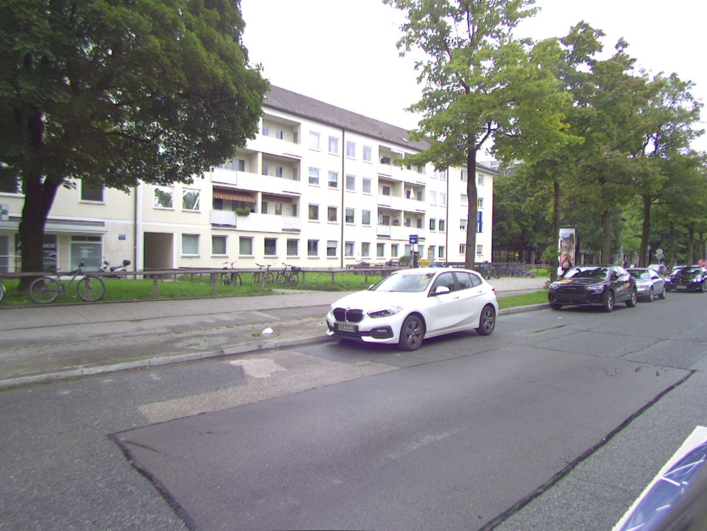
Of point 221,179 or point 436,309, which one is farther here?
point 221,179

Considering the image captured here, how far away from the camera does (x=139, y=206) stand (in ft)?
86.5

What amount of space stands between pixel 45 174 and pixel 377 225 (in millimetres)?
33378

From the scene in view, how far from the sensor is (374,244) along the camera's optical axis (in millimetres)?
42347

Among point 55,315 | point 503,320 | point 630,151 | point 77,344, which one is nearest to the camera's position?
point 77,344

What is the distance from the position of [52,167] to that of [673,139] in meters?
30.5

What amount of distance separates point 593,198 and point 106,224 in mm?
26757

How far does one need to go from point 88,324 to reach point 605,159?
77.5ft

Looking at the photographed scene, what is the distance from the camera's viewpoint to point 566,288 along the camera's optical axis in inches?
596

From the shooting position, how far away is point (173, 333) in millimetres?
8430

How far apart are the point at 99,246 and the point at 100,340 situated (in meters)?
20.4

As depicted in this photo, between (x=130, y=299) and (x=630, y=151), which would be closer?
(x=130, y=299)

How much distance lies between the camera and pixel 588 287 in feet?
48.5

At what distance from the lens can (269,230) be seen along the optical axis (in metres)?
33.4

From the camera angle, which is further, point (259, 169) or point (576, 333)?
point (259, 169)

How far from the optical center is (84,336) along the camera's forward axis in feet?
25.2

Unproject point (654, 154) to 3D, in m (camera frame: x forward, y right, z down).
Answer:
(25.55, 16.65, -5.93)

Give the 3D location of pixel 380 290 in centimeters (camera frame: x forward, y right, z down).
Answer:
(875, 52, 47)

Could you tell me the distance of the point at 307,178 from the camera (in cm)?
3607

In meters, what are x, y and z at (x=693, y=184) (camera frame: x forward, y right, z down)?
(25.89, 18.89, -4.38)

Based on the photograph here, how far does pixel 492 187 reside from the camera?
58837 millimetres

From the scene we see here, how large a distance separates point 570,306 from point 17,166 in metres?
17.0

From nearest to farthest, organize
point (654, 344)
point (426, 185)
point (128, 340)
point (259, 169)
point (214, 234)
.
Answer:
point (128, 340) → point (654, 344) → point (214, 234) → point (259, 169) → point (426, 185)
